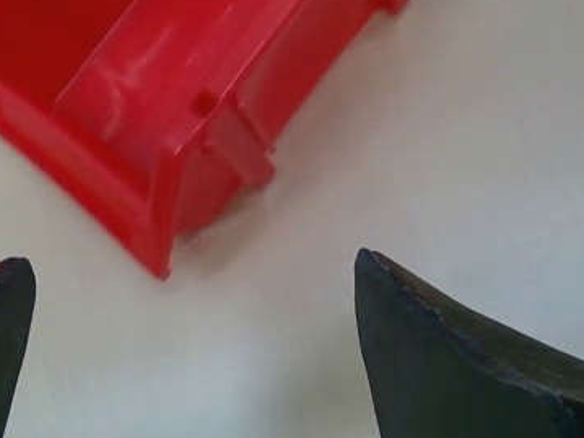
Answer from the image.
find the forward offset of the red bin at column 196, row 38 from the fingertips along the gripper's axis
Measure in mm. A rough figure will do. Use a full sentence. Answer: Only counting the approach direction, the red bin is forward of the fingertip plane by 159 millimetres.
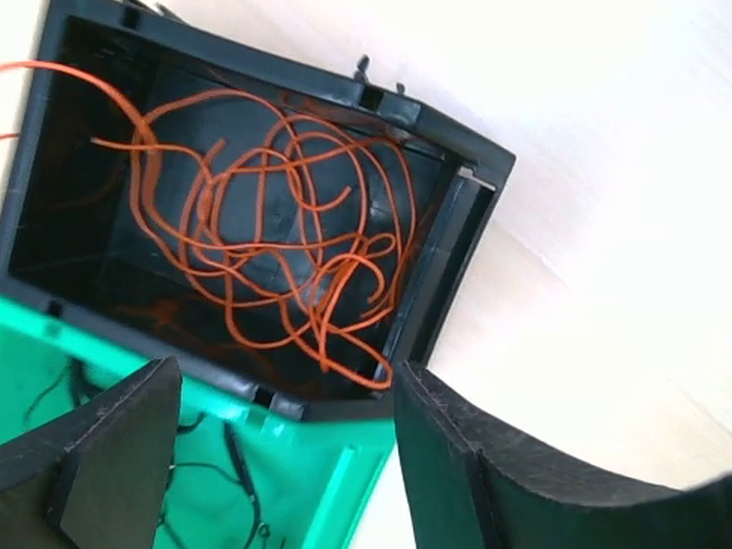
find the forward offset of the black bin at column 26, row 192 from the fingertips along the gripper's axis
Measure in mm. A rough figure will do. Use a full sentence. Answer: Only counting the approach direction, the black bin at column 26, row 192 is forward of the fingertip plane by 100 millimetres.
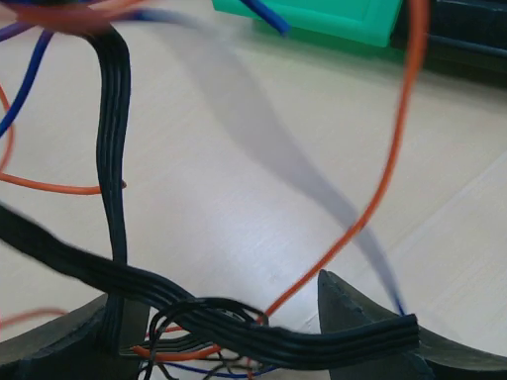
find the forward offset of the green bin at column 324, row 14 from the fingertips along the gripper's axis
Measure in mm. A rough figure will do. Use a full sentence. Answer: Only counting the approach direction, the green bin at column 324, row 14 is forward of the fingertip plane by 163 millimetres.
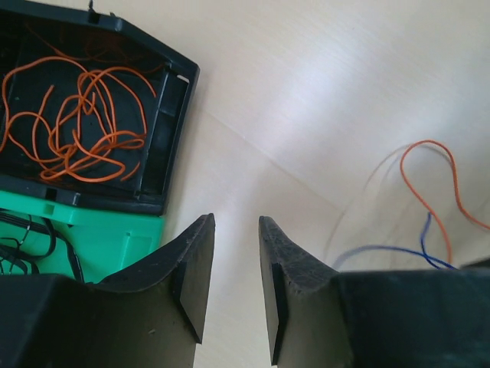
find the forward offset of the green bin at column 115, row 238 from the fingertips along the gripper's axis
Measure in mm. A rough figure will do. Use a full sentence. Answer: Only counting the approach direction, the green bin at column 115, row 238 is forward of the fingertip plane by 46 millimetres.
